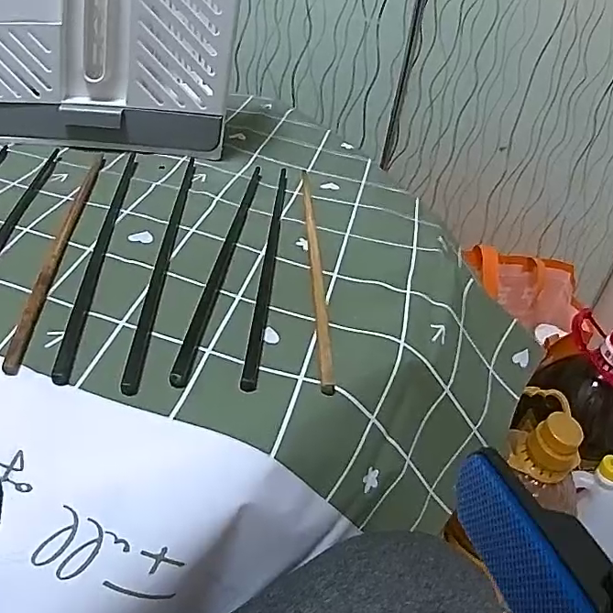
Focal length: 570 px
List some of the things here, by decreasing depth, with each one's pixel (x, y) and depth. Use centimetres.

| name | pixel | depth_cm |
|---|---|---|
| orange plastic bag | [536, 291] | 74.4 |
| cooking oil bottle | [545, 458] | 42.5 |
| brown wooden chopstick | [34, 304] | 29.2 |
| black chopstick | [182, 366] | 27.3 |
| black chopstick | [64, 361] | 26.7 |
| black chopstick | [131, 378] | 26.3 |

